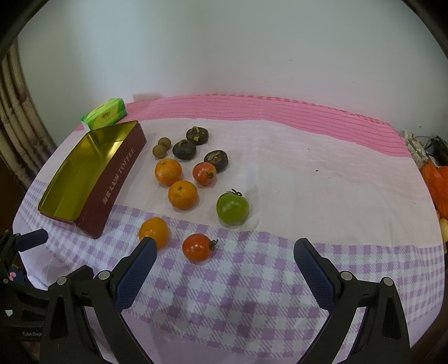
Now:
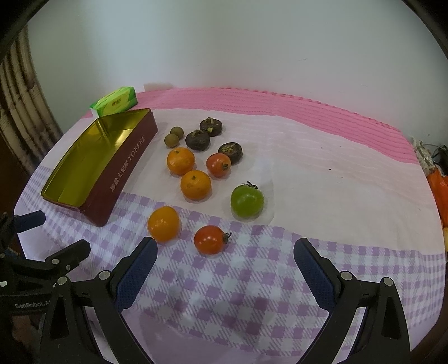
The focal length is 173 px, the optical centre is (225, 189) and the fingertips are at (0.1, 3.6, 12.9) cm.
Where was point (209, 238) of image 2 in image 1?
[196, 245]
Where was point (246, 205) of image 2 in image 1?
[231, 213]
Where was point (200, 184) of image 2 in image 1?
[185, 194]
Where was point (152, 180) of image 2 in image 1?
[142, 191]
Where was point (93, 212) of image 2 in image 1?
[89, 225]
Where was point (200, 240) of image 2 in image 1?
[187, 248]
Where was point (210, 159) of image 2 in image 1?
[196, 168]
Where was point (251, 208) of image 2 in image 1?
[236, 214]
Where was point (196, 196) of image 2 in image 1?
[183, 206]
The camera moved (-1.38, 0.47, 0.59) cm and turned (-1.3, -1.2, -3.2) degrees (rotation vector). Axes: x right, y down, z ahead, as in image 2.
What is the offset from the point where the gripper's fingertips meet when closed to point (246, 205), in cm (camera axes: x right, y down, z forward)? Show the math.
In image 1: (231, 213)
Lens distortion: small
With the camera's turn undone = (231, 213) rotated by (1.3, 1.2, 3.2) degrees = (233, 209)
Shift in x = 233 - 246 = -13 px
Pixels from centre = 233 - 225 = 8 px
Depth = (focal length × move right - pixels from centre × move ahead) / shift = (173 × (-1.38) - 8 × 0.59) / (-13) = (-238.74 - 4.72) / (-13) = -243.46 / (-13) = 18.7 cm
Right of the camera = (x - centre x) × depth / focal length = (246 - 225) × 18.7 / 173 = 2.3 cm
Down from the camera = (y - centre y) × depth / focal length = (205 - 189) × 18.7 / 173 = 1.7 cm
Offset = (right, down, depth) - fingertips = (2.3, 1.7, 18.7) - (0.1, 3.6, 12.9) = (2.2, -1.9, 5.8) cm
Would the fingertips close on that exact spot? no
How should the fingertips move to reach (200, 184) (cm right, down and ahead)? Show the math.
In image 1: (185, 194)
Lens distortion: small
With the camera's turn undone = (185, 194) rotated by (1.3, 1.2, 3.2) degrees = (189, 188)
Shift in x = 189 - 200 = -11 px
Pixels from centre = 189 - 225 = -36 px
Depth = (focal length × move right - pixels from centre × move ahead) / shift = (173 × (-1.38) - (-36) × 0.59) / (-11) = (-238.74 - (-21.24)) / (-11) = -217.5 / (-11) = 19.8 cm
Right of the camera = (x - centre x) × depth / focal length = (200 - 225) × 19.8 / 173 = -2.9 cm
Down from the camera = (y - centre y) × depth / focal length = (184 - 189) × 19.8 / 173 = -0.6 cm
Offset = (right, down, depth) - fingertips = (-2.9, -0.6, 19.8) - (0.1, 3.6, 12.9) = (-3.0, -4.2, 6.9) cm
Would the fingertips close on that exact spot? no
